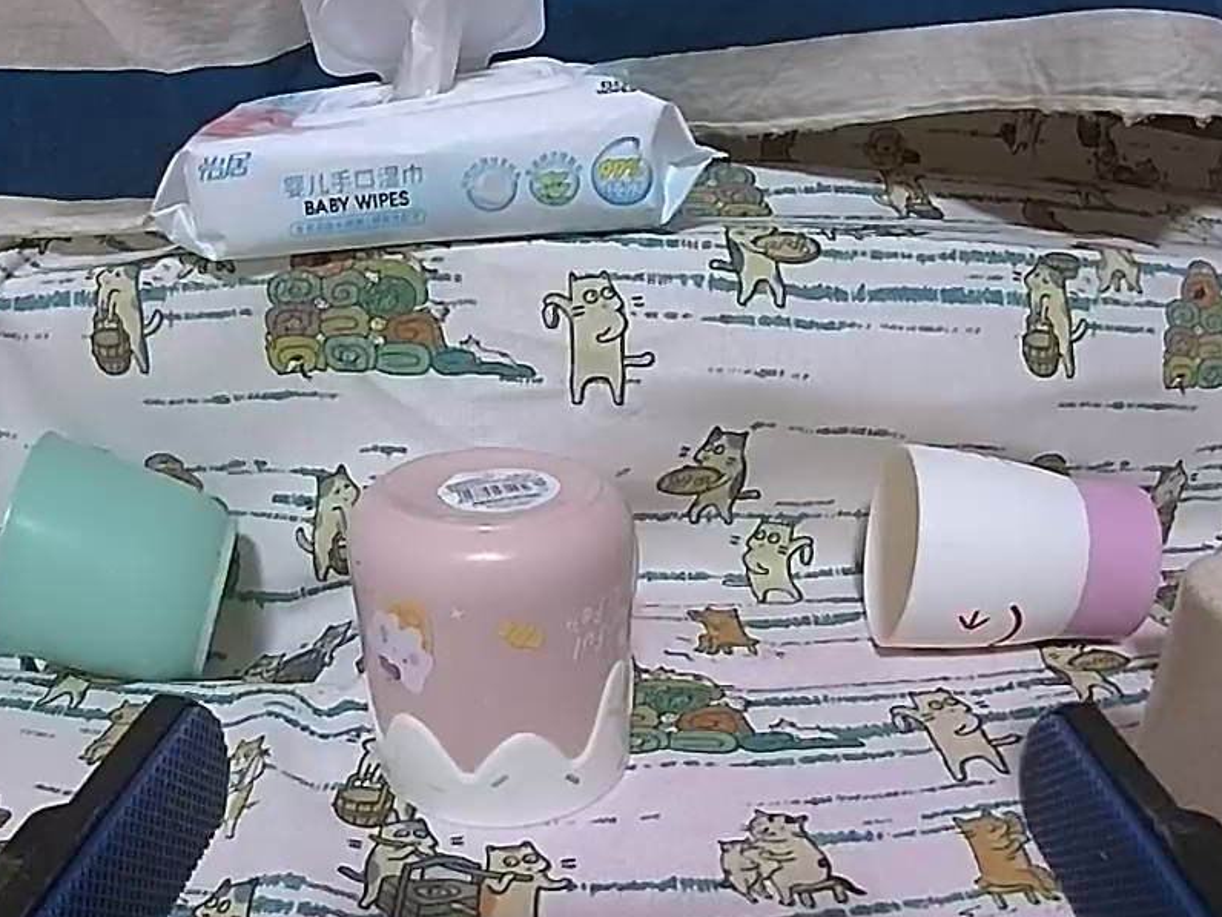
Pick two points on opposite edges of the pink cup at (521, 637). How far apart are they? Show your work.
Physical size ≈ 7.5 cm
Edges: (363, 637), (628, 637)
Size in pixels = 628 − 363 = 265 px
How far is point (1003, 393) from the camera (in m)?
0.38
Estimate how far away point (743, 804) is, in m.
0.27
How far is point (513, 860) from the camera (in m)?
0.24
